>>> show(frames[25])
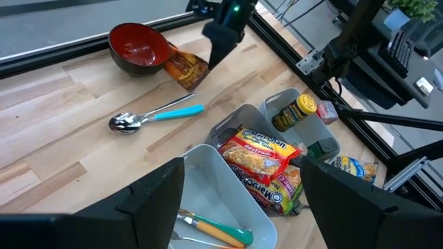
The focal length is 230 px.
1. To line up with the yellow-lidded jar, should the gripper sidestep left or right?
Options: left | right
right
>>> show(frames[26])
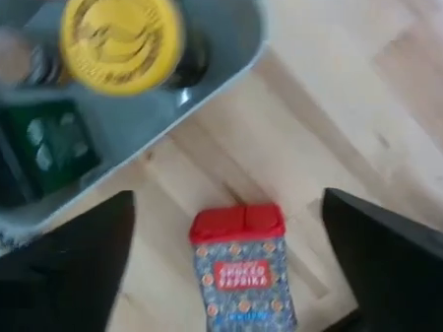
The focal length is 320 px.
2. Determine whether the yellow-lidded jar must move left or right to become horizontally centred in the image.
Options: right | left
right
